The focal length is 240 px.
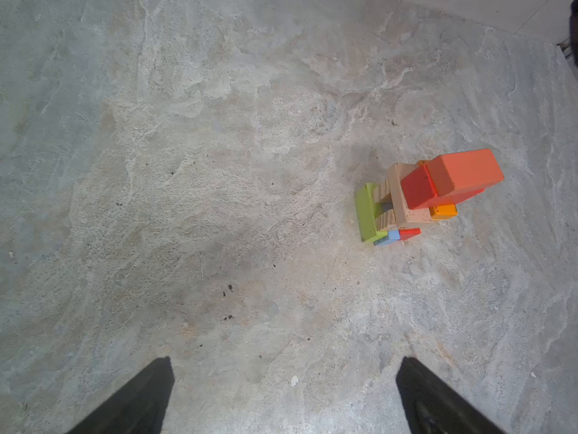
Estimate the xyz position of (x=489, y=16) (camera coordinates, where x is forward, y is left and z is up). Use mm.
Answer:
(565, -439, 408)

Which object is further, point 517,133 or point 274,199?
point 517,133

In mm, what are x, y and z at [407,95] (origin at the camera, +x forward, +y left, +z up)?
(405, -191, 181)

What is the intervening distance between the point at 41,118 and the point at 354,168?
1.152 feet

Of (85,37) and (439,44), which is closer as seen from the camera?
(85,37)

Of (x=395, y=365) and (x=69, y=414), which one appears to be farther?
(x=395, y=365)

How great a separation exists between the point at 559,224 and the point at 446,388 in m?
0.51

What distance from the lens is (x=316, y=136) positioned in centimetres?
33.1

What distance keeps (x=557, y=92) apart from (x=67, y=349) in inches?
34.68

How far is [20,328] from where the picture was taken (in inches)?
7.40

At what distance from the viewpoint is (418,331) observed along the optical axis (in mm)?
274

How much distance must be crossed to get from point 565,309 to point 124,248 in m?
0.57

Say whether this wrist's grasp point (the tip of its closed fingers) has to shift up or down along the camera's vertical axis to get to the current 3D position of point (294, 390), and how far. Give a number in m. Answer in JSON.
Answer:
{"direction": "down", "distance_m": 0.098}

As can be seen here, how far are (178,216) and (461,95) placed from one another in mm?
502

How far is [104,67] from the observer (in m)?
0.29

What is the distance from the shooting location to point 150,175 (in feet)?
0.84

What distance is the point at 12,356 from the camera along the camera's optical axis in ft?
0.59

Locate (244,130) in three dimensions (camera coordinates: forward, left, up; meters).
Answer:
(0.305, 0.057, 0.098)

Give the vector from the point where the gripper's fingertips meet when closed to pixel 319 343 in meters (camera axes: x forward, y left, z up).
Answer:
(0.151, -0.034, -0.066)

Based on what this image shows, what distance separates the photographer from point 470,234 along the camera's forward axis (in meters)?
0.34

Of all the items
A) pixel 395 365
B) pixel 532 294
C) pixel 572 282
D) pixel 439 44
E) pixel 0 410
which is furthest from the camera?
pixel 439 44

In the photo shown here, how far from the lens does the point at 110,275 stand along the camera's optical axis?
0.712 ft

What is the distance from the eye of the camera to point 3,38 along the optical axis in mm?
268

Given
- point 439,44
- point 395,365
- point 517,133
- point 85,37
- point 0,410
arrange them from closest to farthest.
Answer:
point 0,410, point 395,365, point 85,37, point 517,133, point 439,44

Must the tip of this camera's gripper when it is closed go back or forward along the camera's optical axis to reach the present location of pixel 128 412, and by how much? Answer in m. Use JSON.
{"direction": "back", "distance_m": 0.028}

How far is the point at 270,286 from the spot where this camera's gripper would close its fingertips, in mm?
160

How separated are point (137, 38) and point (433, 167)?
367 mm
